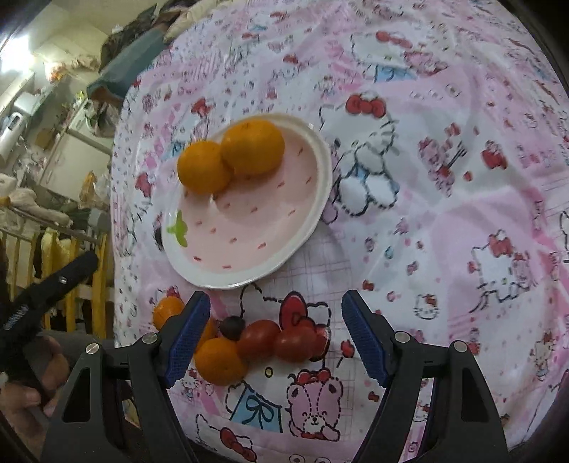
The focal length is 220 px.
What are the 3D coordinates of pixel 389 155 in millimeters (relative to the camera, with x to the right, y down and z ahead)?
(95, -69, 157)

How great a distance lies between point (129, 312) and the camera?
246 mm

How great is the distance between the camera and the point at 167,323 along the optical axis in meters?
0.083

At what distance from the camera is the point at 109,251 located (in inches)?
46.72

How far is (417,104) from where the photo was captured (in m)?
0.148

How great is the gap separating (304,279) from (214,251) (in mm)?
98

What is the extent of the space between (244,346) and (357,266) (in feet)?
0.354

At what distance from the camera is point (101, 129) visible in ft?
1.887

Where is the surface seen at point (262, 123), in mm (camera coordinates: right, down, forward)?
(-12, -108, 189)

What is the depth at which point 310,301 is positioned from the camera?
0.547ft

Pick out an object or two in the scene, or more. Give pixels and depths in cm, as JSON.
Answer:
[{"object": "dark grape", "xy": [232, 326], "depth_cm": 17.9}]

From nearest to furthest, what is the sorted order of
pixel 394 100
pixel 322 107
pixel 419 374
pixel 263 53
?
pixel 419 374 < pixel 394 100 < pixel 322 107 < pixel 263 53

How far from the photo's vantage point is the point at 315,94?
0.216m

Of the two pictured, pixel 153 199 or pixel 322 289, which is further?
pixel 153 199

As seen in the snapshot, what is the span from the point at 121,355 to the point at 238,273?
0.405 feet

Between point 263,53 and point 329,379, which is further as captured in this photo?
point 263,53

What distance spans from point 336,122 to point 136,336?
35.5 cm

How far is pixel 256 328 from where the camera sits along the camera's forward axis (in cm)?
16.3
